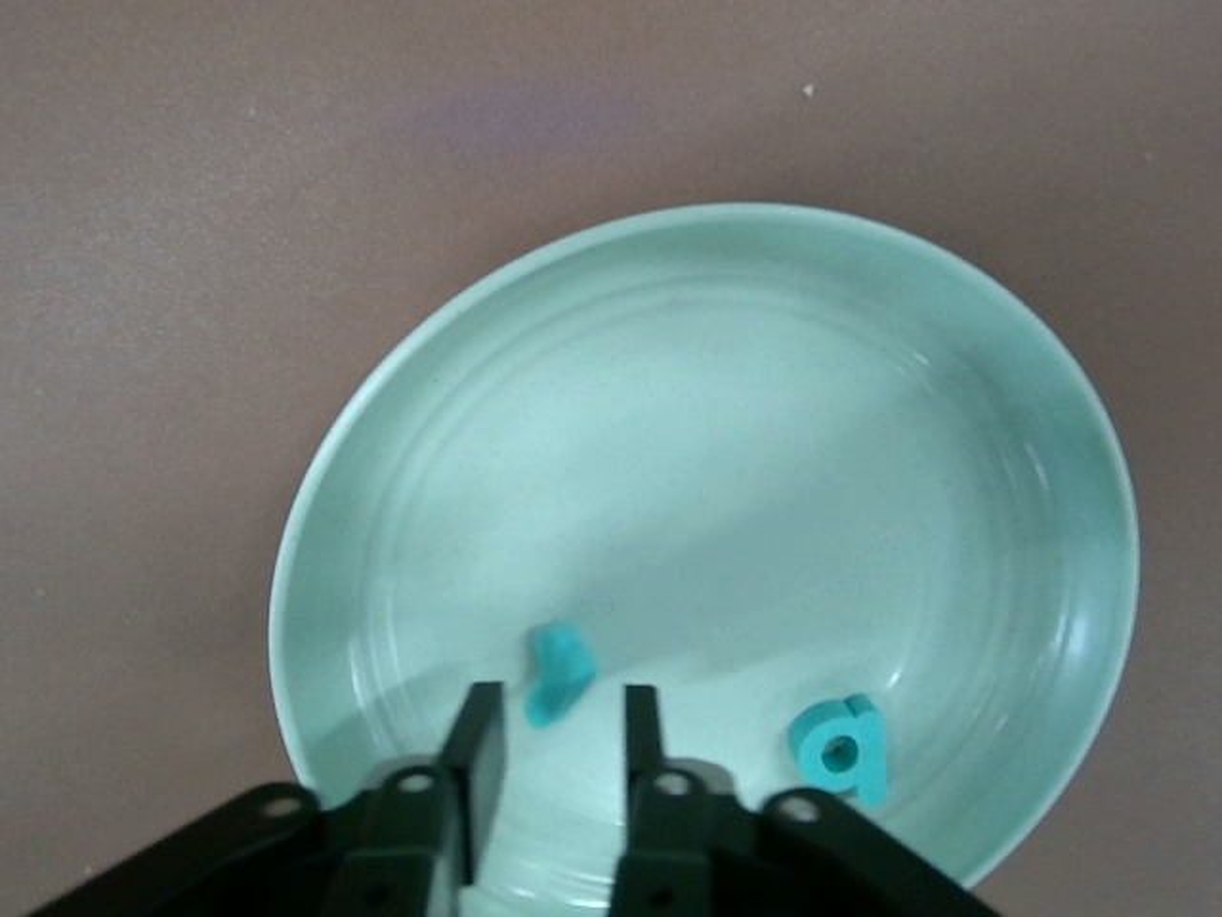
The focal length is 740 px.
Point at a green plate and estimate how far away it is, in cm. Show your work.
Pixel: (709, 237)
Opposite edges: (271, 592), (1137, 521)
Apparent size = √((1137 − 271)² + (592 − 521)²) = 869 px
Actual size ≈ 19.1 cm
Distance = focal length × actual size ÷ apparent size = 740 × 19.1 ÷ 869 = 16.3 cm
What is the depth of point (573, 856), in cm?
20.5
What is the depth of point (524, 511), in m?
0.18
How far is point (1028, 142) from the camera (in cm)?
16.6
